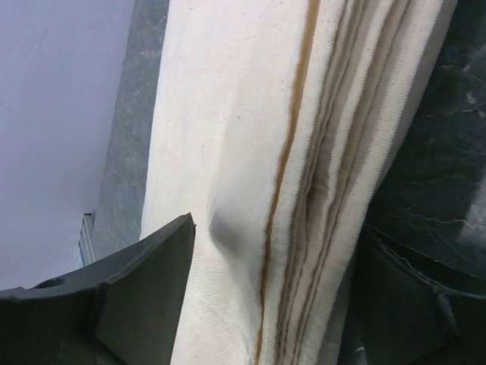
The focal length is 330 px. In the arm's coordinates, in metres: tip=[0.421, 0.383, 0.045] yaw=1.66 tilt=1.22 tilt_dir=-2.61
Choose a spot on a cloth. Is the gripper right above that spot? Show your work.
Cloth: pixel (292, 80)
Where the gripper would land: (266, 220)
Offset right in the image: about 0.041 m
Offset up in the image: about 0.046 m
Image right, in the arm's axes = (cos(yaw), sin(yaw)) = (cos(1.66), sin(1.66)) = (-0.089, 0.996)
Image up, in the arm's axes = (-sin(yaw), cos(yaw)) = (-0.996, -0.089)
Move = offset right * image right + offset up * image up = 0.041 * (-0.089, 0.996) + 0.046 * (-0.996, -0.089) = (-0.049, 0.037) m
Goal = tip + move = (0.421, 0.383) + (-0.049, 0.037) = (0.372, 0.420) m
Length of the move = sqrt((-0.049)^2 + 0.037^2) = 0.061 m
Lined up (within 0.02 m)? 0.061 >= 0.02, so no
